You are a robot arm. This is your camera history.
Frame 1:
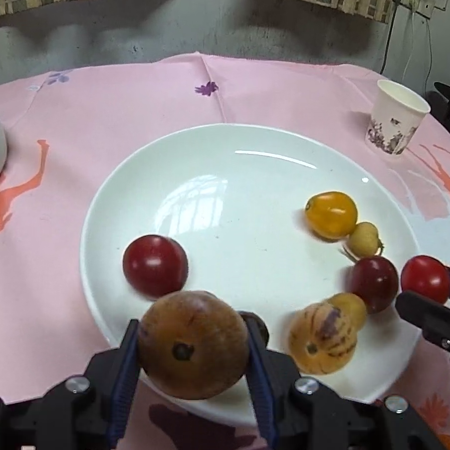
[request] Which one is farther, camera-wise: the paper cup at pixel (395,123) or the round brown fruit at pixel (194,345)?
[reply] the paper cup
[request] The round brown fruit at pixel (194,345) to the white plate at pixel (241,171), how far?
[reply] 8.1 inches
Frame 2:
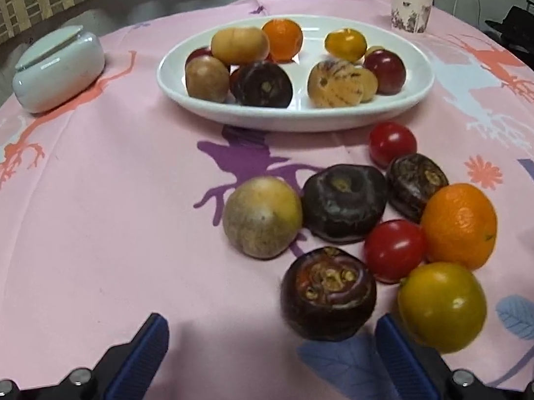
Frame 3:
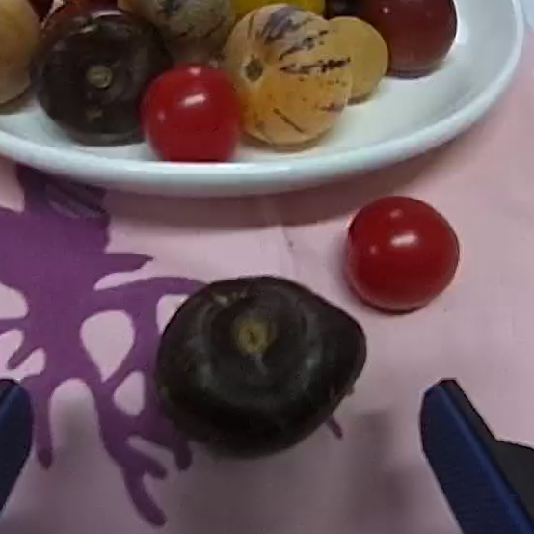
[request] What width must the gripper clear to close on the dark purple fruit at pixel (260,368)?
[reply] 1.7 inches
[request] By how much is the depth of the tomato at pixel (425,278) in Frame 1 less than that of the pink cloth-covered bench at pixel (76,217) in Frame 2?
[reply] 2.0 inches
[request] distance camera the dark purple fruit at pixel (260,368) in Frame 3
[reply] 5.1 inches
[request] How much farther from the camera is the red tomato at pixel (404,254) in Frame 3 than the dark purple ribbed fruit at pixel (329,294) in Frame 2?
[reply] 1.2 inches
